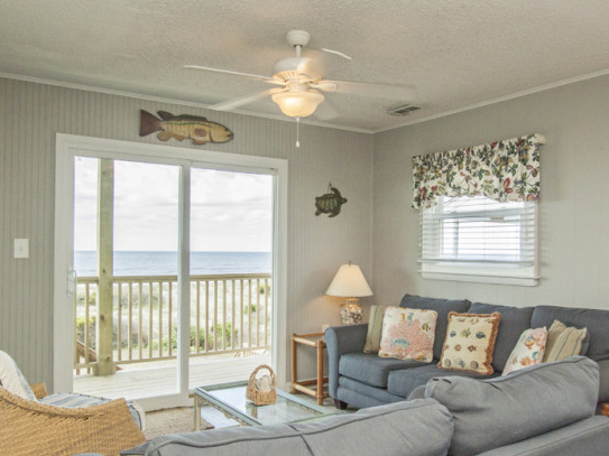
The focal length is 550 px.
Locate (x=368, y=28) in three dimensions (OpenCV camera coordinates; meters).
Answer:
(0.34, -1.06, 2.96)

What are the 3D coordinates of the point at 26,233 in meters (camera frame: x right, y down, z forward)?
(-1.94, 0.04, 3.92)

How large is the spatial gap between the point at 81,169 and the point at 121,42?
129cm

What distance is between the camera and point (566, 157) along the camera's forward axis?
379 cm

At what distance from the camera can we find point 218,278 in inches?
189

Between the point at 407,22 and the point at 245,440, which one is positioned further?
the point at 407,22

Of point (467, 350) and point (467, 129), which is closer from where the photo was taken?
point (467, 350)

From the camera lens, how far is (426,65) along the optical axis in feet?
11.6

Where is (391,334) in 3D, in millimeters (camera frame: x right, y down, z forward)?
(659, 801, 4078)

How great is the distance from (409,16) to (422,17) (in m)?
0.07

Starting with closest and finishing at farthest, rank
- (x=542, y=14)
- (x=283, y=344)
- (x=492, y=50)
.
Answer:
(x=542, y=14) → (x=492, y=50) → (x=283, y=344)

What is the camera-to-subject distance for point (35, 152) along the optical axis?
3.96m

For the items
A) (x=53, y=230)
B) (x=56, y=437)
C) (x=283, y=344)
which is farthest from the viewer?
(x=283, y=344)

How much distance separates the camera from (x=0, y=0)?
2742 millimetres

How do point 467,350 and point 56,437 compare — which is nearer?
point 56,437

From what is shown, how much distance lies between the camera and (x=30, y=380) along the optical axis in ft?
12.8

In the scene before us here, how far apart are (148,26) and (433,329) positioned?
2754mm

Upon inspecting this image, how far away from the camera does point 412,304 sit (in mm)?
4412

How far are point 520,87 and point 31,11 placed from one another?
314 centimetres

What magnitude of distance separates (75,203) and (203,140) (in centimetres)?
112

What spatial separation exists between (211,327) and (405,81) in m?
2.61

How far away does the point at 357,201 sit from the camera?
17.8 ft

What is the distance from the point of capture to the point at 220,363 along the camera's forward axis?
4.80 meters
